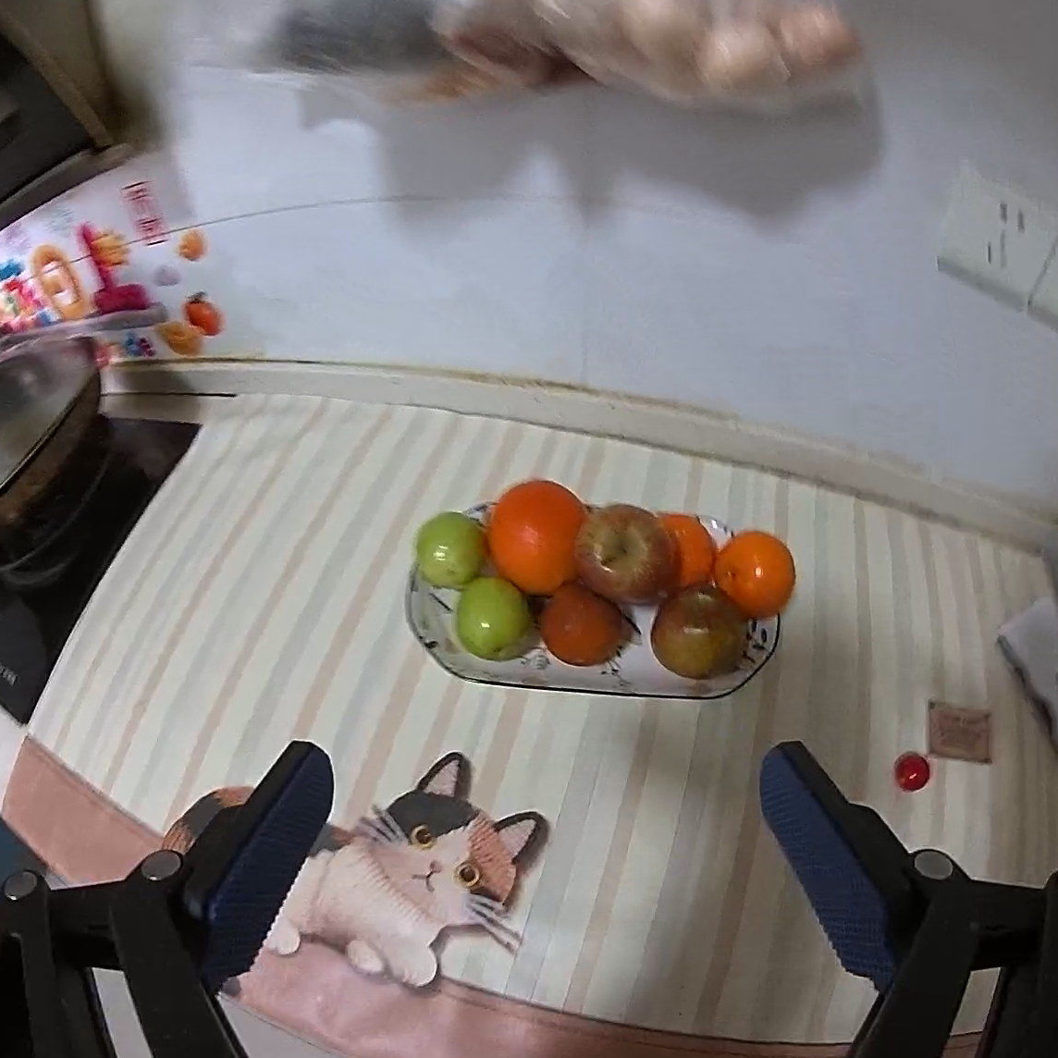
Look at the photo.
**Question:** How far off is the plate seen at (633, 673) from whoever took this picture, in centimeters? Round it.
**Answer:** ~40 centimeters

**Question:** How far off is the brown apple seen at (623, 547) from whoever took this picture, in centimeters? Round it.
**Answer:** ~35 centimeters

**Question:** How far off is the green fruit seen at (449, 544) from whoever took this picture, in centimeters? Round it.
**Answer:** ~39 centimeters

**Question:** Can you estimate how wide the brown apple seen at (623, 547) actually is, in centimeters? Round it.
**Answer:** ~6 centimeters

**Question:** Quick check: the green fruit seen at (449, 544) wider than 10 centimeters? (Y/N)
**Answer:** N

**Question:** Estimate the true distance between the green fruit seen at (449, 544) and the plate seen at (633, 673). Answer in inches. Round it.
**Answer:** ~6 inches

